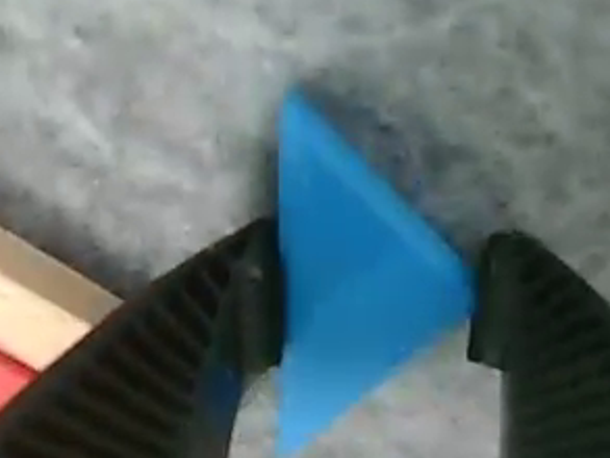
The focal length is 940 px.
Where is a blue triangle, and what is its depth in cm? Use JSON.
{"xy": [352, 273], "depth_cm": 11.4}
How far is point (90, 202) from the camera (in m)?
0.118
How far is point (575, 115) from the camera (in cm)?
11.5
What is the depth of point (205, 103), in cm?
11.4
